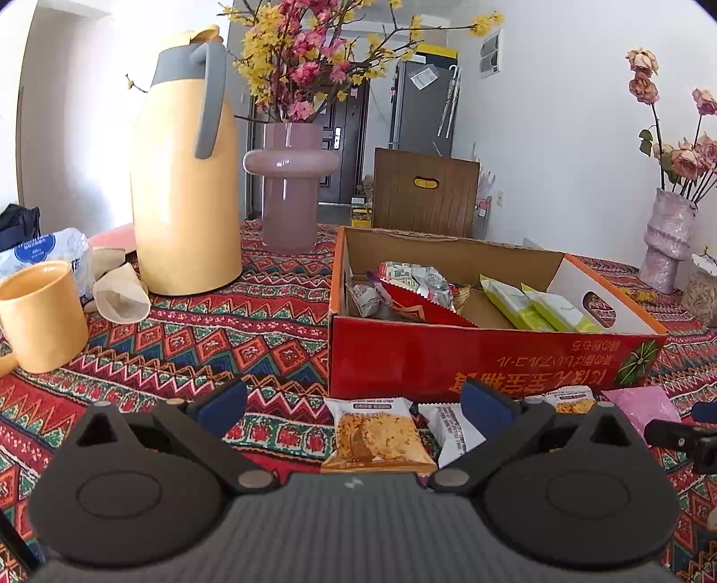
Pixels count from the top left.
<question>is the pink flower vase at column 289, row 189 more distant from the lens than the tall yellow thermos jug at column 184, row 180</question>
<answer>yep</answer>
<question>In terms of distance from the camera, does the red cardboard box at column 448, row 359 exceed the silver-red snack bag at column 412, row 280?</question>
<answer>nope</answer>
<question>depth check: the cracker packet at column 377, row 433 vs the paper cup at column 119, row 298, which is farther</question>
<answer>Looks like the paper cup.</answer>
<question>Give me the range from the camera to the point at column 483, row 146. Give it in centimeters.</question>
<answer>Looks like 209.6 cm.</answer>
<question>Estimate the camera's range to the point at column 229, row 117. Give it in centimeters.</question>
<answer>Roughly 32.5 cm.</answer>
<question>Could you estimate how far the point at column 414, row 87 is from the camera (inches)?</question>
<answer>Close to 101.6 in.</answer>
